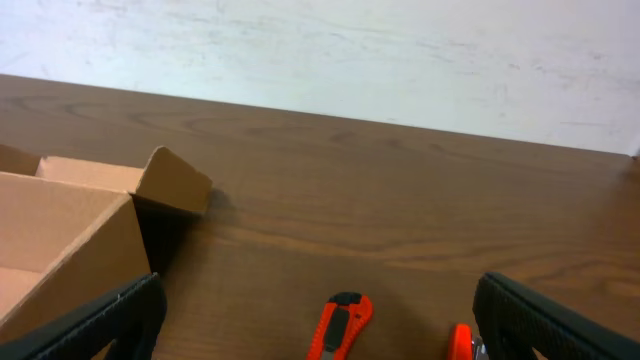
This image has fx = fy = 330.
what is distance of the red cutter located at column 347, row 313 to the camera
Report lengths in centimeters. Tell me briefly.
Roughly 25.4 cm from the viewpoint.
Please give the horizontal and the vertical move that line up the jaws with the red cutter located at column 347, row 313. Report lengths in centimeters. Tell me briefly.
About 2.3 cm to the right and 13.1 cm down.
